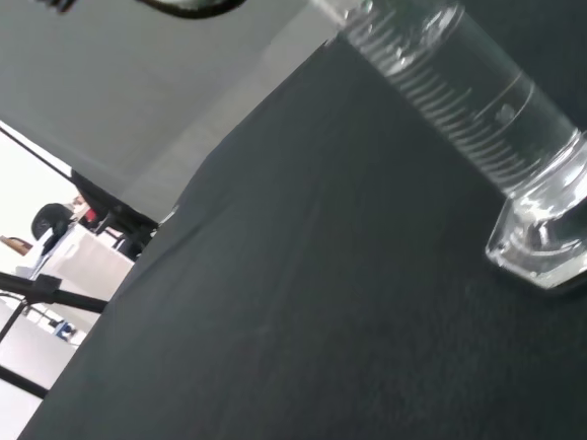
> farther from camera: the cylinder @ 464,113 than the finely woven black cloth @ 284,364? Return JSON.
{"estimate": false}
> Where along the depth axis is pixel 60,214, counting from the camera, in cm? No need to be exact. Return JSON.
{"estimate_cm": 390}
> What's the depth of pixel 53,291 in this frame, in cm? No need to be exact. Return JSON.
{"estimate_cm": 83}
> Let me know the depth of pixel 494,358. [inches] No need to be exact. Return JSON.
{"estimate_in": 7}
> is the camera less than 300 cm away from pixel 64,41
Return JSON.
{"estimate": true}
